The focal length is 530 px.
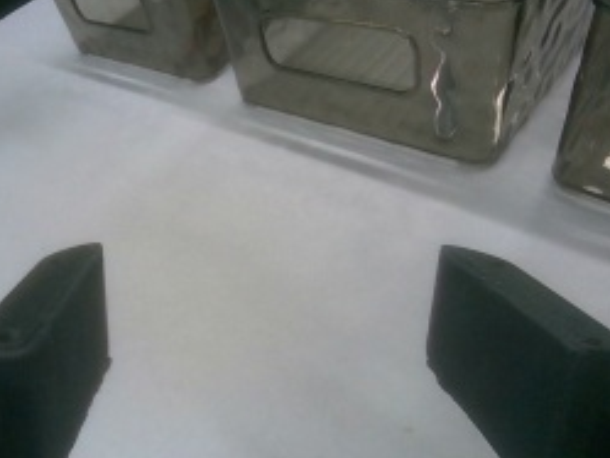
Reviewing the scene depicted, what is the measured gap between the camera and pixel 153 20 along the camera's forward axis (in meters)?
0.324

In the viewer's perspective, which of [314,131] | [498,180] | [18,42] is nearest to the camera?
[498,180]

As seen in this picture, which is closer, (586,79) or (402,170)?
(586,79)

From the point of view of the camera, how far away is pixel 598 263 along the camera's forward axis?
0.211m

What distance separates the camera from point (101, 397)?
19.6 cm

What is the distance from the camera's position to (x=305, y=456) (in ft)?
0.571

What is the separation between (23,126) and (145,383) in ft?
0.778

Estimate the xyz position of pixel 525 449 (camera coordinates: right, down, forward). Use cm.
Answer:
(3.0, 3.1, 7.9)

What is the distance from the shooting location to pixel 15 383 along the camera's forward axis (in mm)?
60

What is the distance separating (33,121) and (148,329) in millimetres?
215

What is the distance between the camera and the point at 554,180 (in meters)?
0.242

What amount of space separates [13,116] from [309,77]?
226mm

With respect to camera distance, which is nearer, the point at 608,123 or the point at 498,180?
the point at 608,123

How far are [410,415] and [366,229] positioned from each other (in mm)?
85

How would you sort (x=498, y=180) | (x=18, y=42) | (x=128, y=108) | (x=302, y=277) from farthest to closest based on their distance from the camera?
(x=18, y=42)
(x=128, y=108)
(x=498, y=180)
(x=302, y=277)

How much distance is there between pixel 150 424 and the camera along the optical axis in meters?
0.187

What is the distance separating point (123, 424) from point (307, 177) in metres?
0.142

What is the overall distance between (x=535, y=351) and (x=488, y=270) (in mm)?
17

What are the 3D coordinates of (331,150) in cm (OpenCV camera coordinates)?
(1.3, -4.0, 27.7)

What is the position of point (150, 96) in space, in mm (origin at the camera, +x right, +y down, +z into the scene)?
(-102, -88, 344)

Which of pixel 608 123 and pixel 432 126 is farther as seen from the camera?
pixel 432 126

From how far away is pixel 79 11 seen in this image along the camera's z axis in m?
0.366

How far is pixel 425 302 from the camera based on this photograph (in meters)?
0.209
